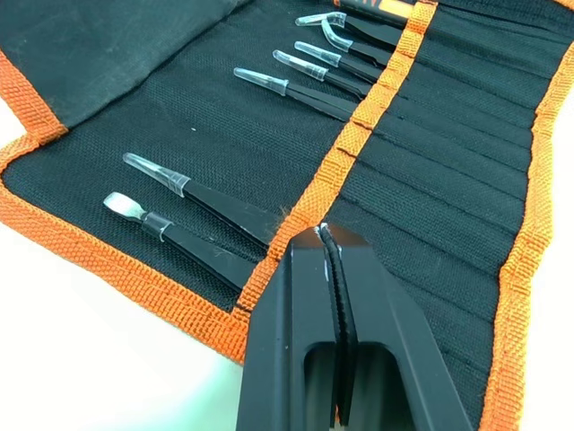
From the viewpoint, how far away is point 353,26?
0.516ft

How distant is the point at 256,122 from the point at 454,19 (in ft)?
0.360

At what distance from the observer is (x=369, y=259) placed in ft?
0.245

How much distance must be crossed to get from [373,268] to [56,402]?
0.274ft

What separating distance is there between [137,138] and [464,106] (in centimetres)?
12.8

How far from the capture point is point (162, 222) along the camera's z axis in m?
0.103

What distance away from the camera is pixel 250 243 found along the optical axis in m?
0.107

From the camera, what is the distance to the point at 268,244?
0.348 feet

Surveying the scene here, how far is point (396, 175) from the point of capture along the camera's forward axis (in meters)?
0.121

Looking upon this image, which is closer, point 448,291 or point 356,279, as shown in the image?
point 356,279

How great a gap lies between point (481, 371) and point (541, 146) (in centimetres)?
8.9

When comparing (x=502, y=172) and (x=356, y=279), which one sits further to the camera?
(x=502, y=172)

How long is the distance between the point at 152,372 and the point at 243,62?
117 millimetres

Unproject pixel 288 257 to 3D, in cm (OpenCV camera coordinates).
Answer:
(0.0, 1.0, 8.1)

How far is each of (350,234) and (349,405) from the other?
0.039 metres

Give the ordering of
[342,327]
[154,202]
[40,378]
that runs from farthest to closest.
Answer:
[154,202], [40,378], [342,327]

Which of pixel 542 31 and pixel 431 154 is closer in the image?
pixel 431 154

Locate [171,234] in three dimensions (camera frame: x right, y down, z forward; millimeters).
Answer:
(-33, 6, 102)

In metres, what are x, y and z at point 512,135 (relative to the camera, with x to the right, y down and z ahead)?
(0.089, -0.031, 0.137)

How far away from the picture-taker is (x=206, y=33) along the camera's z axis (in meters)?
0.149

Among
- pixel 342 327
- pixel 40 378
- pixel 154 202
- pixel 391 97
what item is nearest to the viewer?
pixel 342 327

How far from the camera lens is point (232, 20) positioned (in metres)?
0.156

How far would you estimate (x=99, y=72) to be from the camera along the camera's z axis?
12.9cm
